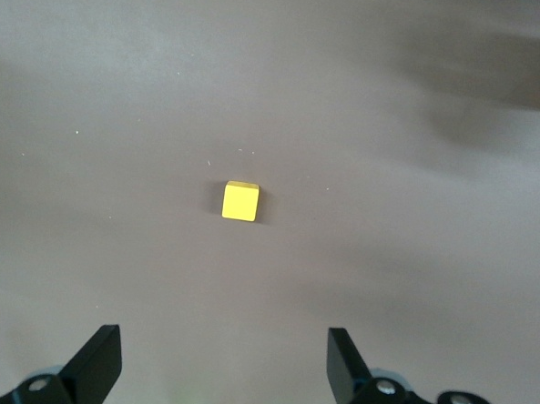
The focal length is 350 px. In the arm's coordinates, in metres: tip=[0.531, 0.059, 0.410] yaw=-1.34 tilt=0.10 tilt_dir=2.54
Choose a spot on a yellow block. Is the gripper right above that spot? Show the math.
Yellow block: pixel (241, 195)
Spot straight below the gripper: (259, 198)
Gap right in the picture ≈ -0.025 m
Gap up in the picture ≈ 0.013 m
Picture right, in the arm's axes = (cos(yaw), sin(yaw)) = (cos(-1.34), sin(-1.34)) = (0.229, -0.973)
Picture up, in the arm's axes = (-sin(yaw), cos(yaw)) = (0.973, 0.229)
Move = gap right × picture right + gap up × picture up = -0.025 × (0.229, -0.973) + 0.013 × (0.973, 0.229) = (0.007, 0.027) m
New position = tip + move = (0.531, 0.059) + (0.007, 0.027) = (0.538, 0.086) m
Distance to move = √(0.007² + 0.027²) = 0.028 m
Lined up (within 0.02 m)? 0.028 ≥ 0.02, so no
